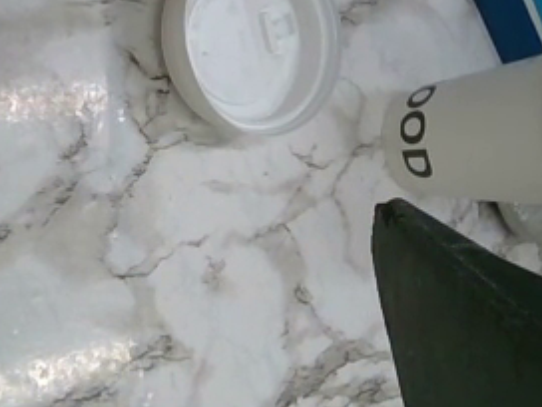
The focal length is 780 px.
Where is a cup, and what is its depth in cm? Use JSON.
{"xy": [471, 136], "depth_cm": 40.8}
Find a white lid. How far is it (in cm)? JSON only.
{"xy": [250, 32], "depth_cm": 36.6}
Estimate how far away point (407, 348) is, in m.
0.128
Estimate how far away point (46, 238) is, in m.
0.317
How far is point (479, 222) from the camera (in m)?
0.515
